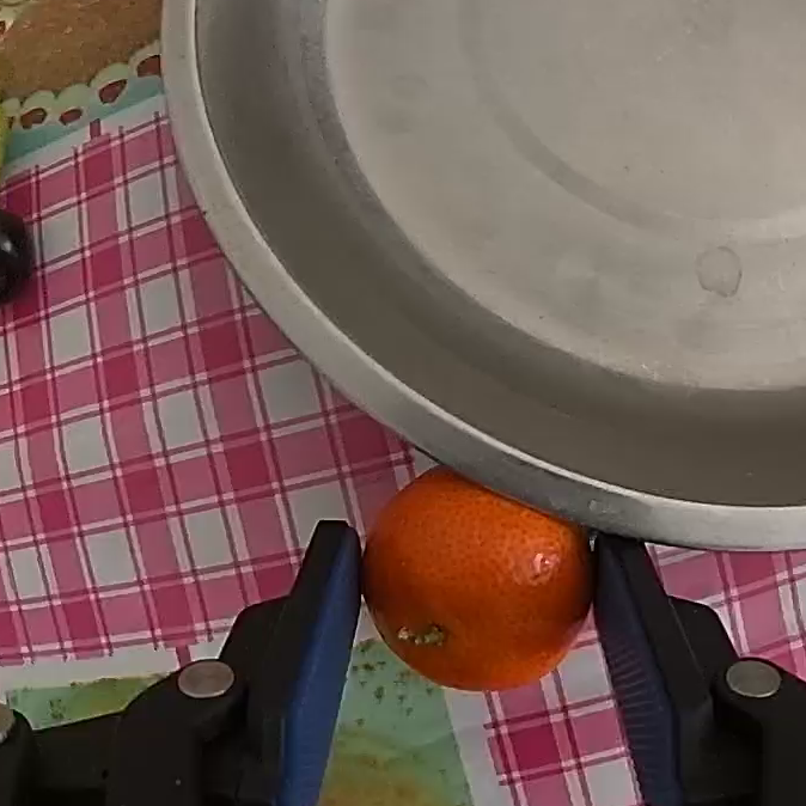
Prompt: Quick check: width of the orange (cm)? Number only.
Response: 3.8

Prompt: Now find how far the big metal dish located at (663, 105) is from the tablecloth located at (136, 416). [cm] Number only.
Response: 13.7

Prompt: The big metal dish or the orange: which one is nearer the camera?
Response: orange

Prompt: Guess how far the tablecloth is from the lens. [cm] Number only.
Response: 15.2

